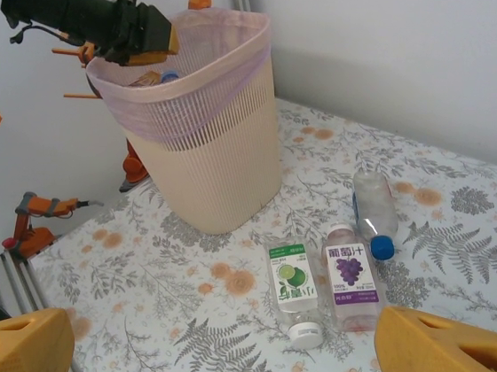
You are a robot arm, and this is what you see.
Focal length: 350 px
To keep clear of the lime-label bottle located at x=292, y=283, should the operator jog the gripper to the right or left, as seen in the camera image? left
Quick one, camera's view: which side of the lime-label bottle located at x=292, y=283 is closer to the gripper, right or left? left
